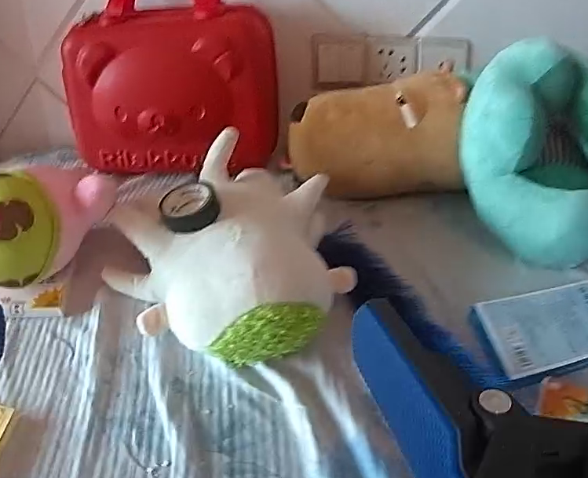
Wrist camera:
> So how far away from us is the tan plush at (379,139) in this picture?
58.6 centimeters or so.
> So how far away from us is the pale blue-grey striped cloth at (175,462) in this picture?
34.3 centimeters or so.
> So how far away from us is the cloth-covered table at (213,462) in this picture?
34.6 centimeters or so.
